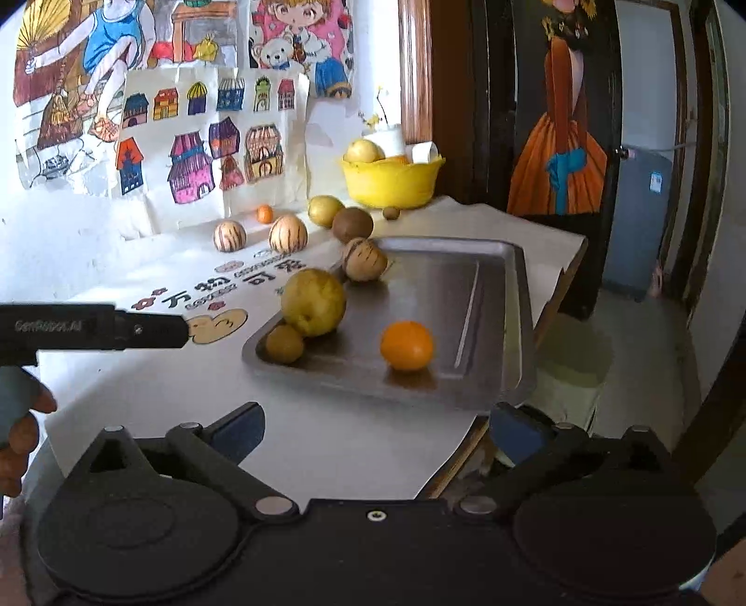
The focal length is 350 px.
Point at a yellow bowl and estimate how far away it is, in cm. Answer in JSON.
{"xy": [392, 182], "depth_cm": 57.3}
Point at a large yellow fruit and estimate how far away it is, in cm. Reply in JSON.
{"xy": [314, 302], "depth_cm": 24.7}
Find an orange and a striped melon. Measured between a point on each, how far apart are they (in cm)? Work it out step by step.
Orange: pixel (406, 345), depth ~ 21.3 cm
Striped melon: pixel (365, 259), depth ~ 34.0 cm
Gap in the image plane ~ 8.2 cm
Depth gap = 34.0 - 21.3 = 12.7 cm
Total distance = sqrt(gap in the image plane**2 + depth gap**2) = sqrt(8.2**2 + 12.7**2) = 15.1 cm
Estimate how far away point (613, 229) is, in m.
1.460
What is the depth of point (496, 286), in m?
0.330
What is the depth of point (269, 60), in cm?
45.9
